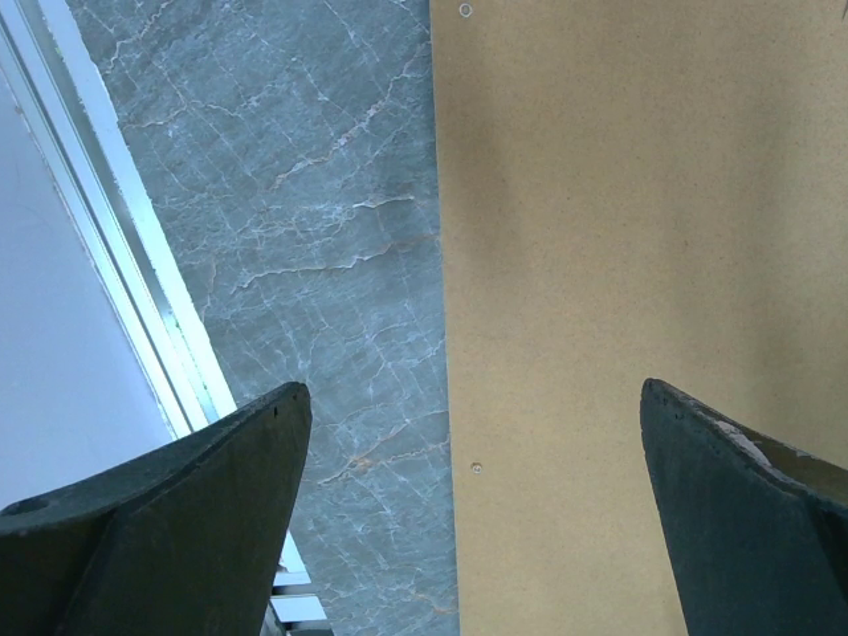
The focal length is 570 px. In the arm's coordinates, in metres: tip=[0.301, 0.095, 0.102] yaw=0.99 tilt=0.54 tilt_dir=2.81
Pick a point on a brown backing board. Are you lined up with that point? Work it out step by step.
Brown backing board: at (737, 168)
Going straight down, the gripper lands at: (505, 288)
Offset right in the image ≈ 0.083 m
Offset up in the image ≈ 0.047 m
Image right, in the arm's axes = (cos(yaw), sin(yaw)) = (cos(0.99), sin(0.99)) = (0.549, 0.836)
Image up, in the arm's axes = (-sin(yaw), cos(yaw)) = (-0.836, 0.549)
Move = offset right · image right + offset up · image up = 0.083 · (0.549, 0.836) + 0.047 · (-0.836, 0.549) = (0.006, 0.095) m
Target = tip + move = (0.301, 0.095) + (0.006, 0.095) = (0.307, 0.190) m
Distance to move = √(0.006² + 0.095²) = 0.095 m
Lined up (within 0.02 m)? 0.095 ≥ 0.02, so no
